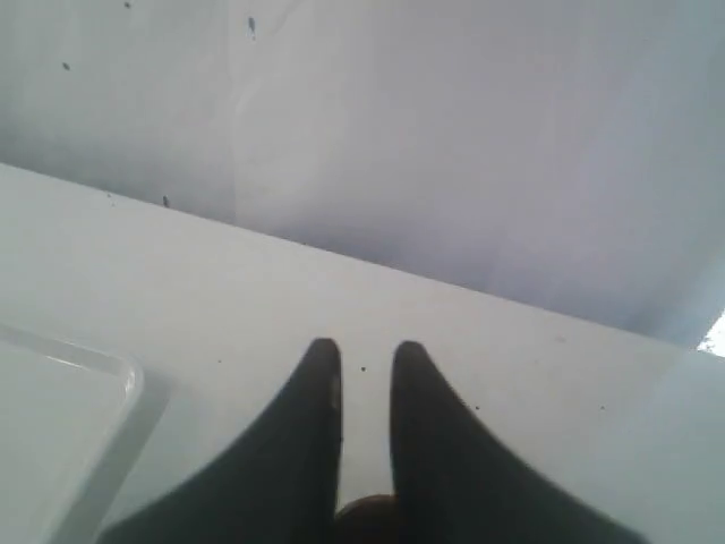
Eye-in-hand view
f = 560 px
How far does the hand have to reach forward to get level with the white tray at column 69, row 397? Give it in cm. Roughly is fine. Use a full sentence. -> The axial distance from the jaws to the white tray at column 69, row 397 is 21 cm.
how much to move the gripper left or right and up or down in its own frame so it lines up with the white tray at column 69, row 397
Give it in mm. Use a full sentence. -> The alignment correction needed for the white tray at column 69, row 397 in the gripper's own frame is 187 mm to the left and 144 mm down.
